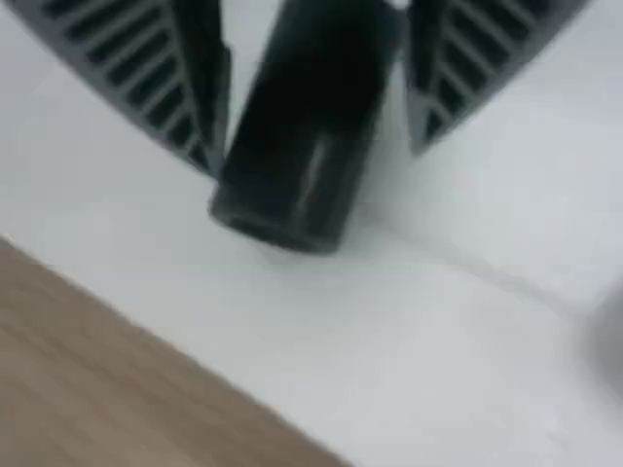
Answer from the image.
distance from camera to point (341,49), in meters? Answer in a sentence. I'd estimate 0.098 metres.
